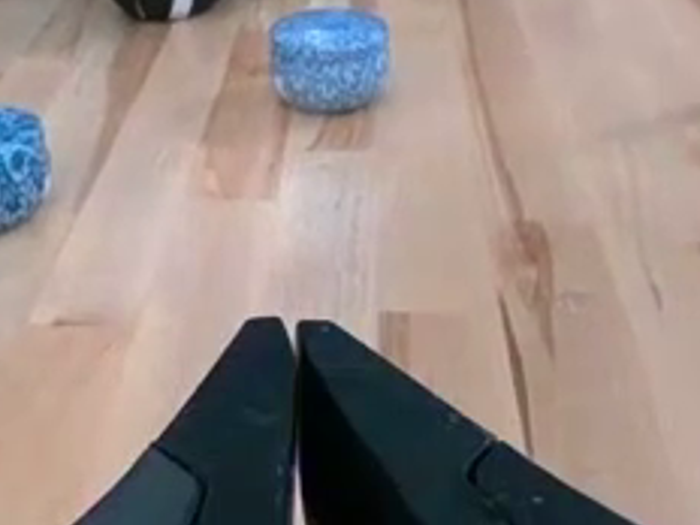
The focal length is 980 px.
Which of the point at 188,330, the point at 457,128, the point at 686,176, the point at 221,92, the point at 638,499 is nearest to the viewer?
the point at 638,499

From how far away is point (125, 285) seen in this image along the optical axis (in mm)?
376

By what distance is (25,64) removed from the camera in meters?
0.572

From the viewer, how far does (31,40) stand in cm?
60.8

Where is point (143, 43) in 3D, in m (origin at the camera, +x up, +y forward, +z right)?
(0.137, 0.598, -0.130)

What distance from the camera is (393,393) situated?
88mm

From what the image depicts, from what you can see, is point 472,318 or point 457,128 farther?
point 457,128

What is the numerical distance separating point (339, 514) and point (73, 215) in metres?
0.357

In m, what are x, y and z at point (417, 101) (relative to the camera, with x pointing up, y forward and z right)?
(0.085, 0.519, 0.034)

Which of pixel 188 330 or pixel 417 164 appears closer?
pixel 188 330

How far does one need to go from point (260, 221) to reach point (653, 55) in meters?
0.270

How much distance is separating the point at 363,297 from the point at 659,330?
102mm

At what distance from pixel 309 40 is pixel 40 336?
218 millimetres

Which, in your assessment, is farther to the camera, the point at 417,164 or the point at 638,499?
the point at 417,164

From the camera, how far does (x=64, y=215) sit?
42.1 centimetres

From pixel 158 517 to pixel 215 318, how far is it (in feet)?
0.975

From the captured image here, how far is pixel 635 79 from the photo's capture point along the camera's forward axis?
0.537m

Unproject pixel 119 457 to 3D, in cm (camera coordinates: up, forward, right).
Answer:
(-6.0, 29.9, -7.2)

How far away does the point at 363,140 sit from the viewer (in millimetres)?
482

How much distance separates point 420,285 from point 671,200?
126 mm

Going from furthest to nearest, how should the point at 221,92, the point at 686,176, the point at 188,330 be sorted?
1. the point at 221,92
2. the point at 686,176
3. the point at 188,330

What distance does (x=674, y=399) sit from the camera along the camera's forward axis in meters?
0.325

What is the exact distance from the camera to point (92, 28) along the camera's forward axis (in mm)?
628
